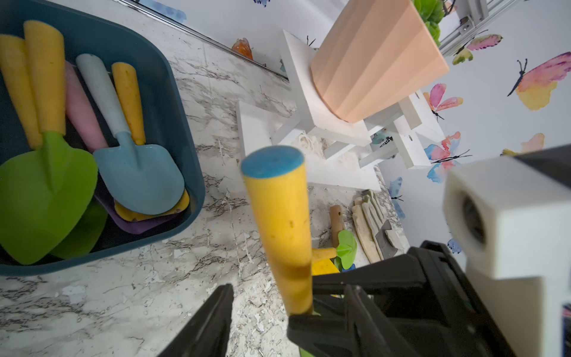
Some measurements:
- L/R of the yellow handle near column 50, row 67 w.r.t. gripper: left
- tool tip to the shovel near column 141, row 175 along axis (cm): 14.1
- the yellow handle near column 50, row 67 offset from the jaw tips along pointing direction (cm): 15.8
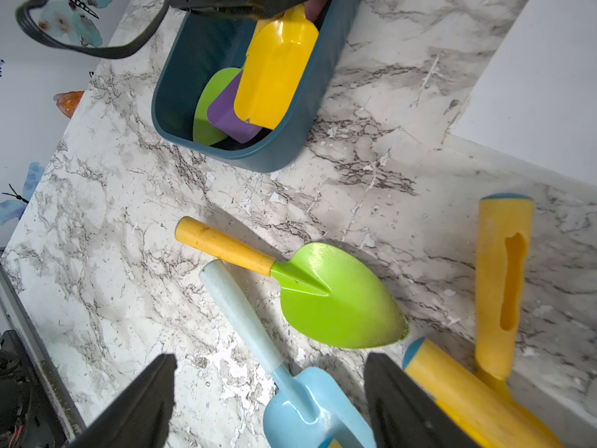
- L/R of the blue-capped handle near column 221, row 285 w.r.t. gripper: left
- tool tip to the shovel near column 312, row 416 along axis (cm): 5.8
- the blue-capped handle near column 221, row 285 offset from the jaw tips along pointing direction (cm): 12.1
